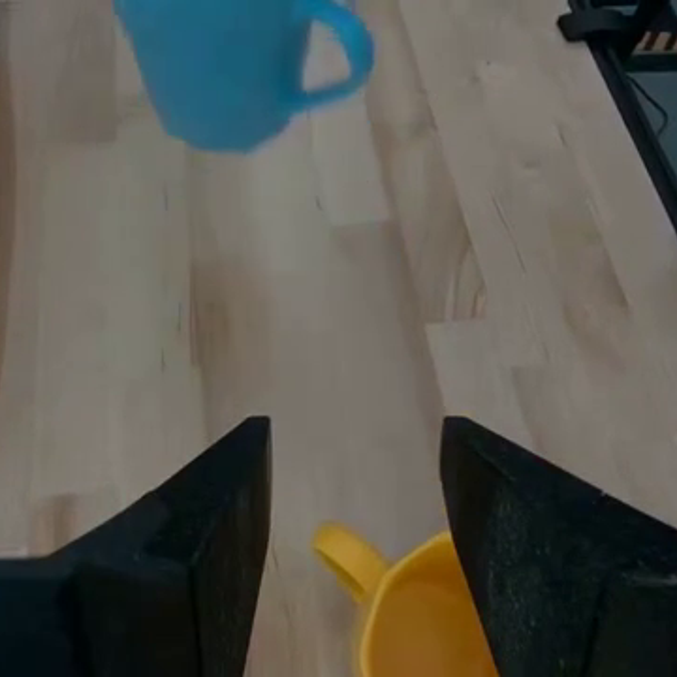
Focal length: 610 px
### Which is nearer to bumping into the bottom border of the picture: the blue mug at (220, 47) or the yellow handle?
the yellow handle

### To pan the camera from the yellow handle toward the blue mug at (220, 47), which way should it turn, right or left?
left

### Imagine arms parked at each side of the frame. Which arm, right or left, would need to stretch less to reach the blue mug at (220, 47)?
left

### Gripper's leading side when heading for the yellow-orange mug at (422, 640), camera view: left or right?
right

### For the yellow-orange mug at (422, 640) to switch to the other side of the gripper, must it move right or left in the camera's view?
left

